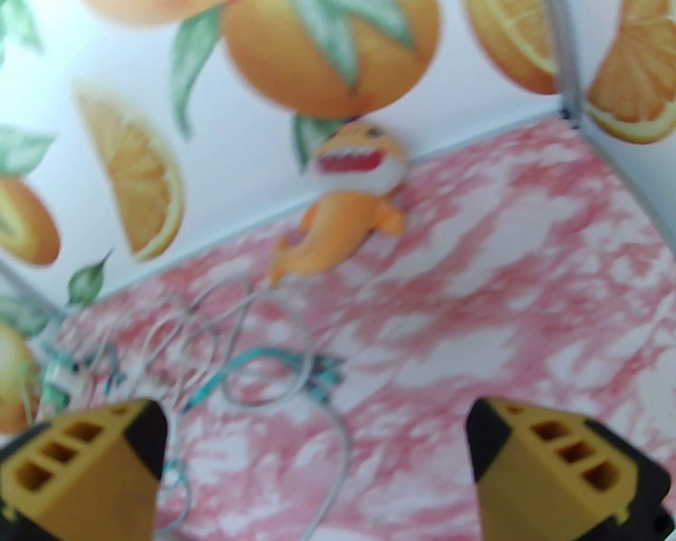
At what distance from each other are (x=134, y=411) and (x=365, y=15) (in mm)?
426

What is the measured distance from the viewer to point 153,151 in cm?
45.2

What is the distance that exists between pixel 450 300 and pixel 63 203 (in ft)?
2.044

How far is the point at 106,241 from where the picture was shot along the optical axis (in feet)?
1.874

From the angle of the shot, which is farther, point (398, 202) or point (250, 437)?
point (398, 202)

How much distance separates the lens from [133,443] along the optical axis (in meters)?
0.072

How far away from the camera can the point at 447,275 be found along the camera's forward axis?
0.330 metres

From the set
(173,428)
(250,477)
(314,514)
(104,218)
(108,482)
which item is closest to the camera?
(108,482)

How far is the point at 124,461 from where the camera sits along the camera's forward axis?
0.216 feet

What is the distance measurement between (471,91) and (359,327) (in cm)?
34.5

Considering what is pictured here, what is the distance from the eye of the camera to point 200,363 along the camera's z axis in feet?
1.332

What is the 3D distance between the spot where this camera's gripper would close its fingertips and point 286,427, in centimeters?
24.6

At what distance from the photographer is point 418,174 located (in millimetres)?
438

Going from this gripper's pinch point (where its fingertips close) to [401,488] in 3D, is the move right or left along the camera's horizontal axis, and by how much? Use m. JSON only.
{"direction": "right", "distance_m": 0.065}

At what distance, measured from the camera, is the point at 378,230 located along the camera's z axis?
40.8 cm

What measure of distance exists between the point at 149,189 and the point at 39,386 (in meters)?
0.613

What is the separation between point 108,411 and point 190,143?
0.442m

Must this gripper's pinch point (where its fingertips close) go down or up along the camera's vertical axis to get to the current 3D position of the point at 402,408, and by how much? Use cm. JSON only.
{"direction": "down", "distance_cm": 7.9}

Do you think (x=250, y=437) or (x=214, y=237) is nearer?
(x=250, y=437)

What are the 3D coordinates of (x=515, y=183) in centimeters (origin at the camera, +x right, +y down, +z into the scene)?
(23.1, -8.5, 35.4)

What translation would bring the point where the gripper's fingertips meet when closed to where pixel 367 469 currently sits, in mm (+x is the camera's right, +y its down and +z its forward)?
(39, 128, 159)

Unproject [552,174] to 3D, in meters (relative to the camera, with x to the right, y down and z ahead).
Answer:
(0.278, -0.097, 0.334)

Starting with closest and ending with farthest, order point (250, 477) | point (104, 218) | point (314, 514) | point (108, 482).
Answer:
point (108, 482)
point (314, 514)
point (250, 477)
point (104, 218)

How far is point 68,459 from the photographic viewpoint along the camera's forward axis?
55 mm

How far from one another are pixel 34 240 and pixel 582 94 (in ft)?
3.398

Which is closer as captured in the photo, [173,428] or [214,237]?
[173,428]

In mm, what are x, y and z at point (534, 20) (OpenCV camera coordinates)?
(297, -320, 314)
